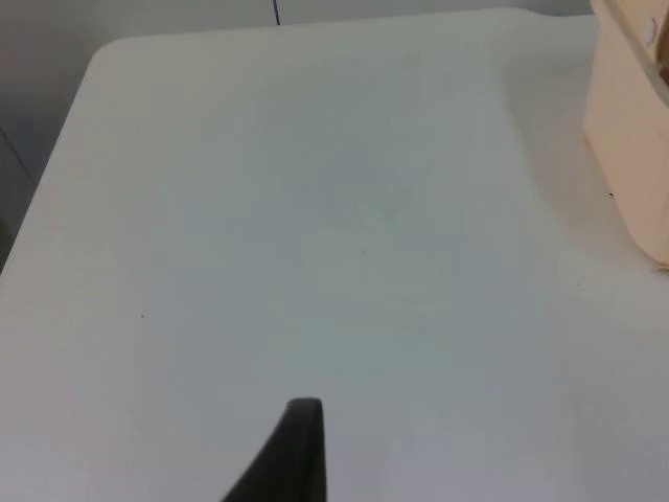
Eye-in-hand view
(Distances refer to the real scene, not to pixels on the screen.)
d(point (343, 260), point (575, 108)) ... 28.5cm.
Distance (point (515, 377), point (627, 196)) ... 17.9cm.
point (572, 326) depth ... 45.5cm.
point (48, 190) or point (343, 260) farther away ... Point (48, 190).
